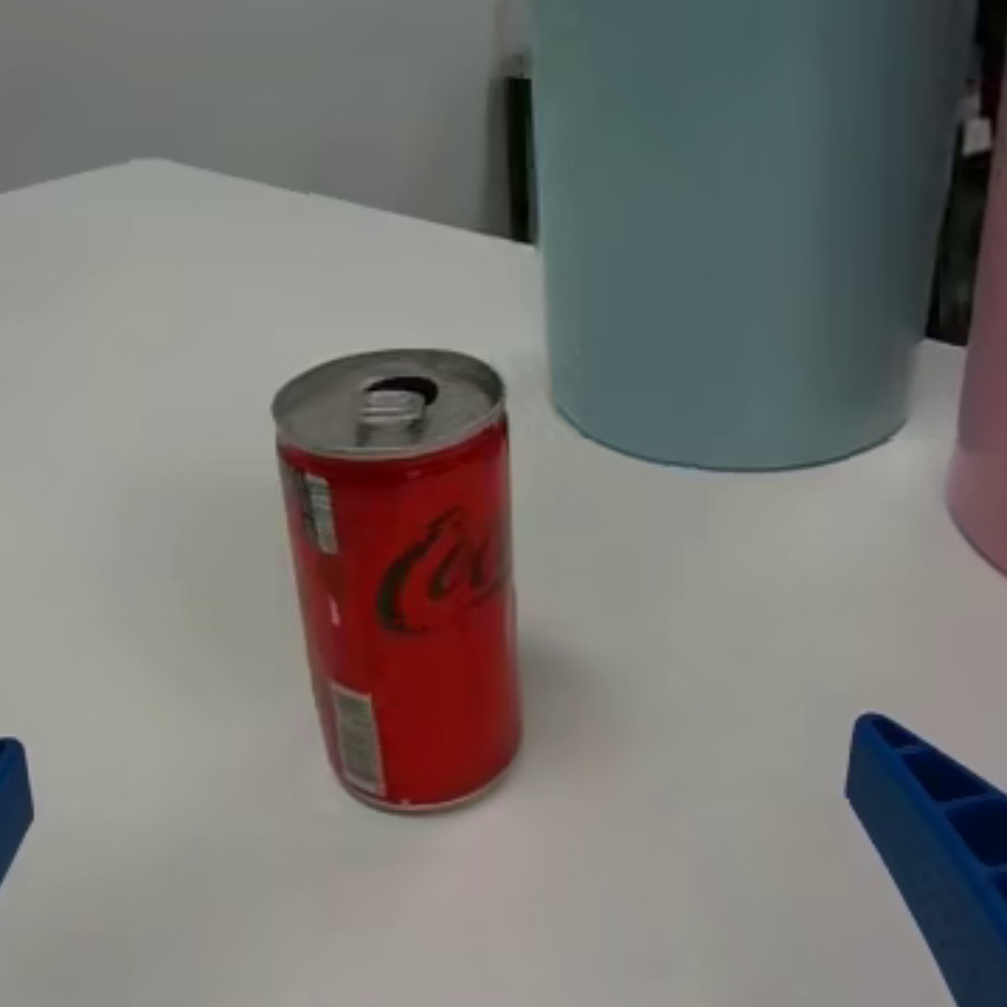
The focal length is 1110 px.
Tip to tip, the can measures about 112 millimetres.
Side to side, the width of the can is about 49 millimetres.
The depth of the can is 237 millimetres.
